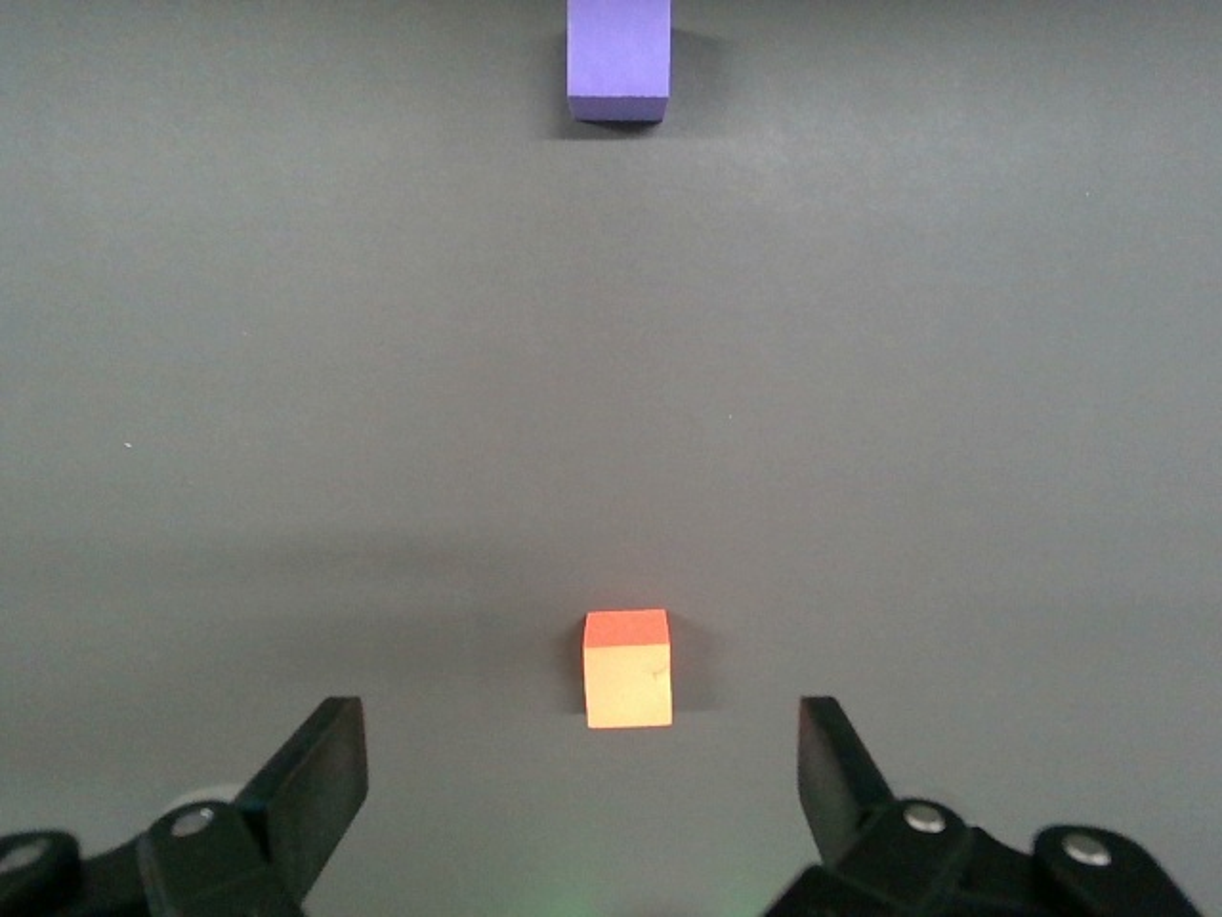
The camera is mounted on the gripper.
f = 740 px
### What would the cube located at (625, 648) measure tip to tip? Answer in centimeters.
8.4

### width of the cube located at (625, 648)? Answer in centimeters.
5.9

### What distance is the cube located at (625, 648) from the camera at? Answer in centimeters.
51.8

